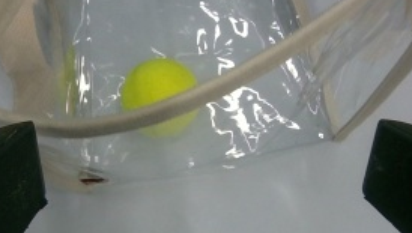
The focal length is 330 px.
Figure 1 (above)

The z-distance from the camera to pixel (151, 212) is 11.4 inches.
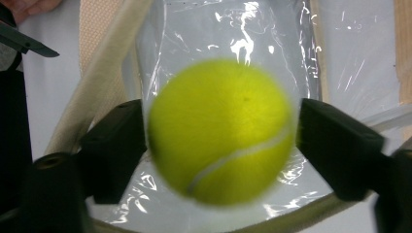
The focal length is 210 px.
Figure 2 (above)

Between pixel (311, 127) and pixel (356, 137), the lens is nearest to pixel (356, 137).
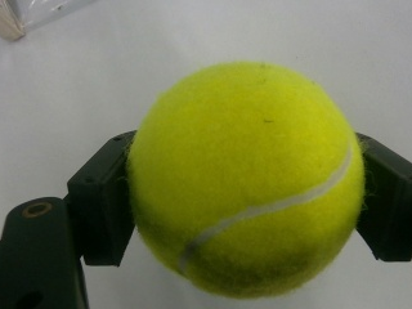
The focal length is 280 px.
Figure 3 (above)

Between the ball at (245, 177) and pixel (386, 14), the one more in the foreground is the ball at (245, 177).
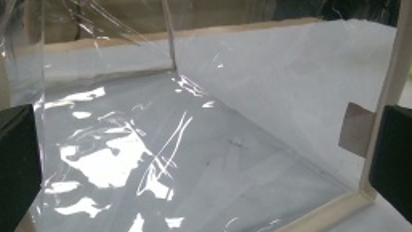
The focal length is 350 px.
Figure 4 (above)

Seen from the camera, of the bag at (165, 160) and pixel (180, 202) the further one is the bag at (165, 160).
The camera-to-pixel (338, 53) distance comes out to 9.2 inches.
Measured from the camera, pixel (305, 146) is 11.2 inches away.
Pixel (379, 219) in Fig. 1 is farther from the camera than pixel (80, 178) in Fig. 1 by 2.9 inches.
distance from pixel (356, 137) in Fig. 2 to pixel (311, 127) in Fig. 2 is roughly 1.0 inches
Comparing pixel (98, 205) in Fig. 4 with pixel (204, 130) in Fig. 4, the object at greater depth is pixel (204, 130) in Fig. 4.
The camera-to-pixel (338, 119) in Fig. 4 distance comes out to 9.9 inches.
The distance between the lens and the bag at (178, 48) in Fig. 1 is 12.8 inches.
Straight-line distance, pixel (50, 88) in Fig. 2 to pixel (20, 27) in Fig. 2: 3.4 inches.
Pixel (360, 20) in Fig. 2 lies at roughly 11.2 inches from the camera.
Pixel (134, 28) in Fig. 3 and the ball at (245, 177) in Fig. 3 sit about 5.3 inches from each other.
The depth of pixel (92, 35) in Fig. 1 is 12.7 inches.
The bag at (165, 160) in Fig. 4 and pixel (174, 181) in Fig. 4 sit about 0.9 inches from each other.
